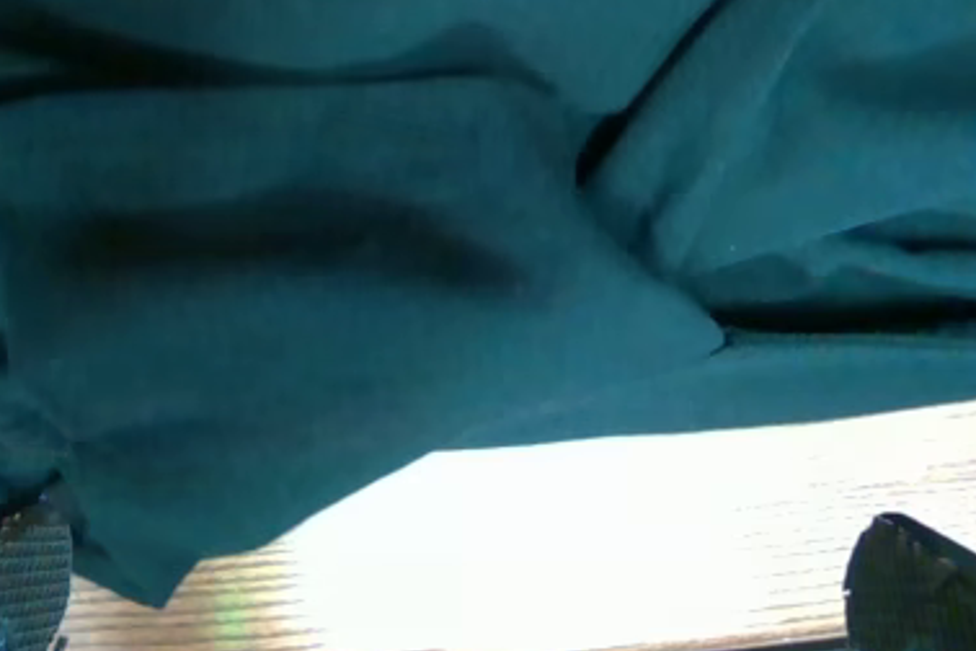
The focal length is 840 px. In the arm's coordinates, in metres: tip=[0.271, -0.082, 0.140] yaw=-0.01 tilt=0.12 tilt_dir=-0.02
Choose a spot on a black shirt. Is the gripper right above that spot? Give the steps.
Black shirt: at (414, 246)
Spot straight below the gripper: (403, 152)
Error right in the picture ≈ 0.002 m
Error up in the picture ≈ -0.022 m
Picture right, in the arm's axes = (cos(yaw), sin(yaw)) = (cos(-0.01), sin(-0.01)) = (1.000, -0.010)
Picture up, in the arm's axes = (-sin(yaw), cos(yaw)) = (0.010, 1.000)
Move = error right × picture right + error up × picture up = 0.002 × (1.000, -0.010) + (-0.022) × (0.010, 1.000) = (0.002, -0.022) m
Target = tip + move = (0.271, -0.082) + (0.002, -0.022) = (0.273, -0.104) m
Distance to move = √(0.002² + (-0.022)²) = 0.022 m
Lined up (within 0.02 m)? 0.022 ≥ 0.02, so no
